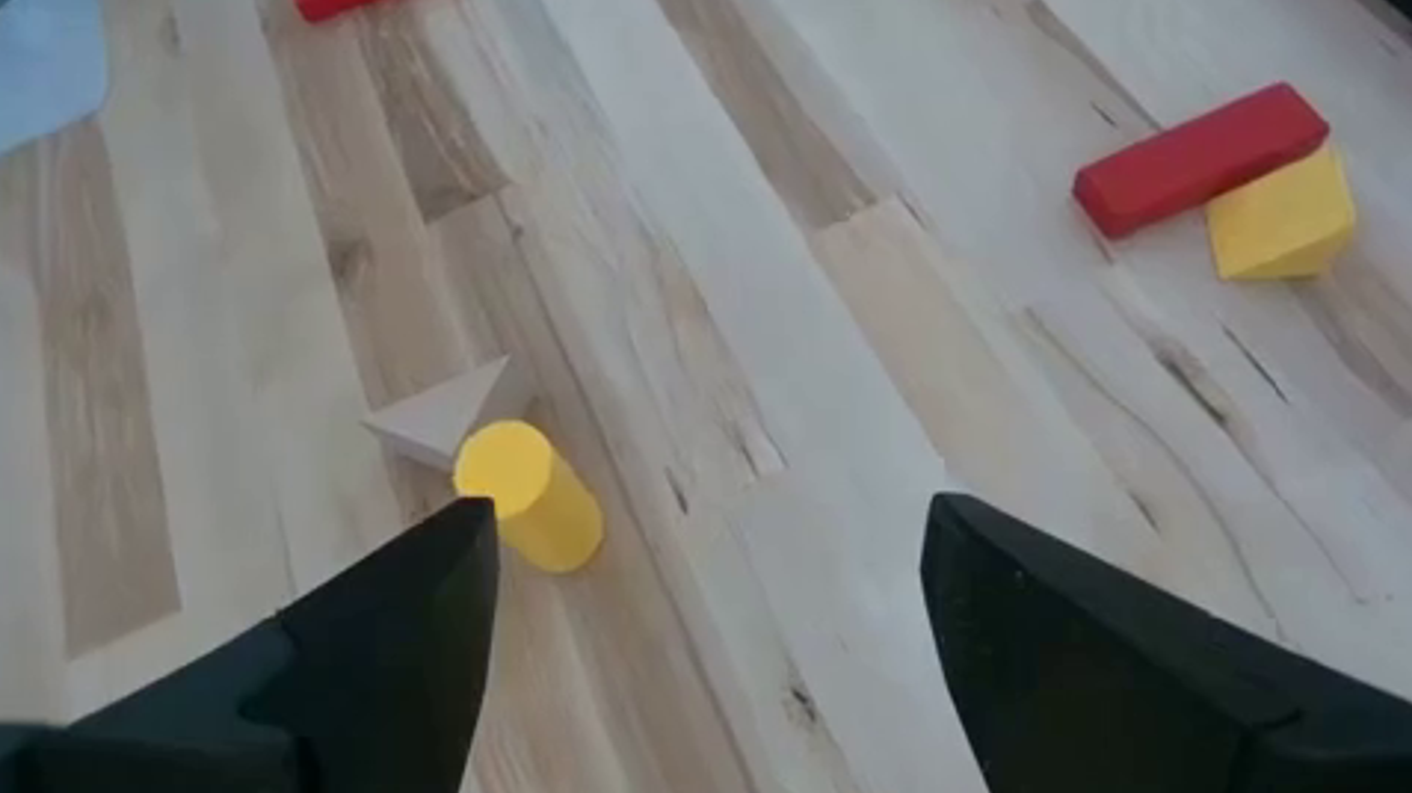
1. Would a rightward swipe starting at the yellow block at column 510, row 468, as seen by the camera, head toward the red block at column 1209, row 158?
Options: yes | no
yes
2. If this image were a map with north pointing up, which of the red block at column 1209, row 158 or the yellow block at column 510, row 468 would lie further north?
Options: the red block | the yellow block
the red block
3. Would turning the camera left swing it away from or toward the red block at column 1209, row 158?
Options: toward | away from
away from
